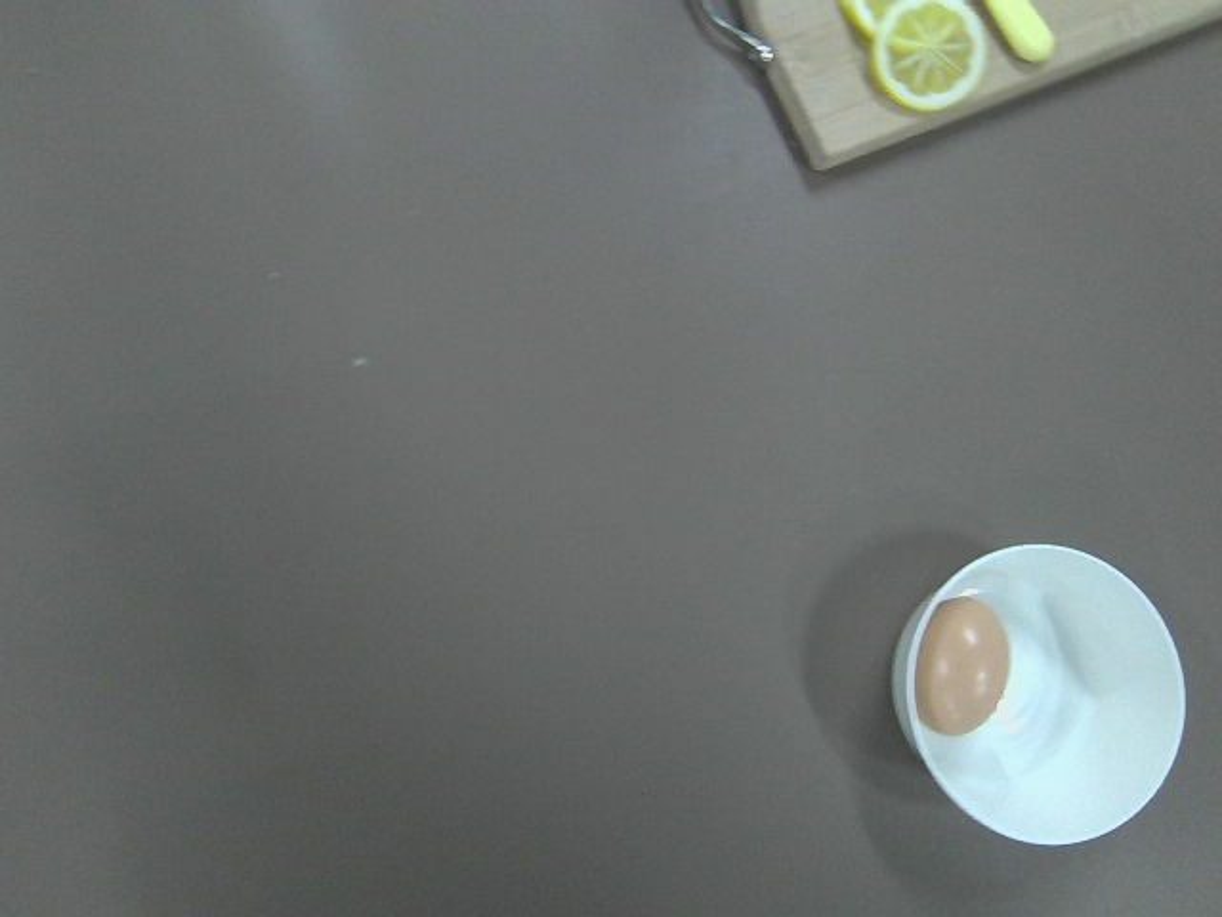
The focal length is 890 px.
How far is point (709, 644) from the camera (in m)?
0.40
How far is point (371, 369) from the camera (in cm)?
40.4
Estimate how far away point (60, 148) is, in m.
0.41
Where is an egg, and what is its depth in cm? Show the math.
Pixel: (965, 648)
Endpoints: (958, 735), (968, 596)
Size in the image = √((968 - 958)² + (735 - 596)²) = 139 px
Physical size ≈ 5.8 cm
Distance from the camera = focal length × physical size / size in the image = 890 × 5.8 / 139 = 37.1 cm
